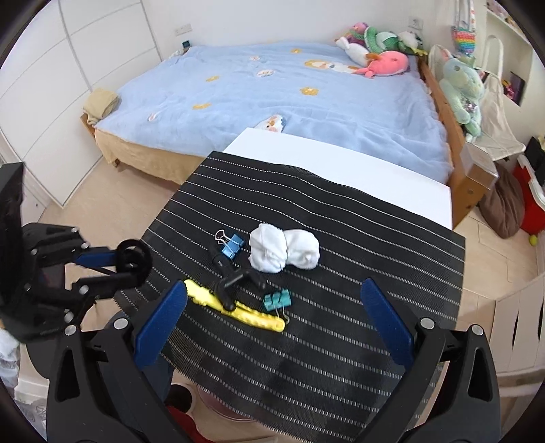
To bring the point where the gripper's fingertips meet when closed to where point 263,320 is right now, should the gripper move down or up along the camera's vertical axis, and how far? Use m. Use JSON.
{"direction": "down", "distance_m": 0.058}

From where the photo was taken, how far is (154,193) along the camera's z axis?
40.51 inches

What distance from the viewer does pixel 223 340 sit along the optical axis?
7.30 inches

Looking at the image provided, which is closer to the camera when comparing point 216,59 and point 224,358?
point 224,358

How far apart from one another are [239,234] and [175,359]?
6.69 inches

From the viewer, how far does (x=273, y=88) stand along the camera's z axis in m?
0.65

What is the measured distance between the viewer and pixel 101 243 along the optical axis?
0.91 m

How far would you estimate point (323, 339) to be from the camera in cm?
17.6

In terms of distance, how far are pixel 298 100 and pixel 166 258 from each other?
0.57 m

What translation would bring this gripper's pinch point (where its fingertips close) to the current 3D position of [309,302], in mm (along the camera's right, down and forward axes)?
(37, 46, 69)

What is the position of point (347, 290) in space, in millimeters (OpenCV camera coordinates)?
(78, 72, 200)

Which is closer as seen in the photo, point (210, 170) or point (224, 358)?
point (224, 358)

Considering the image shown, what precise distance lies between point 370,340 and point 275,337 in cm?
9.5

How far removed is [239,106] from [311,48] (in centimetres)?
86.4

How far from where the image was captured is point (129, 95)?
0.93 meters

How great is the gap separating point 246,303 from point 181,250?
0.368ft

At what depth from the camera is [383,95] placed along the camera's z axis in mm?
571

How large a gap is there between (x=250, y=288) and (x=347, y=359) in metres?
0.12

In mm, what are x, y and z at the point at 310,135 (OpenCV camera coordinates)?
(81, -184, 422)

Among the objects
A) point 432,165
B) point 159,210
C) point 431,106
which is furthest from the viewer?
point 159,210

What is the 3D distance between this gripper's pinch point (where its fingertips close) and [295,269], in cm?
9.5

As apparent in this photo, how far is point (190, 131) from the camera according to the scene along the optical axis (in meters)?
0.55

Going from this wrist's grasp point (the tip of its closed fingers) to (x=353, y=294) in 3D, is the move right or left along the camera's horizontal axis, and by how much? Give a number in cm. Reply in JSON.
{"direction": "right", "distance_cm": 8.2}

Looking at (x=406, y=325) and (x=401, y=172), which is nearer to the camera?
(x=406, y=325)

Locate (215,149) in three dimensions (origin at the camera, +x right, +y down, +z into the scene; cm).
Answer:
(-15.0, -18.8, 51.5)

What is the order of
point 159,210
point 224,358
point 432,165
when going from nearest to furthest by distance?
point 224,358
point 432,165
point 159,210

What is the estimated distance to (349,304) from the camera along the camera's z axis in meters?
0.19
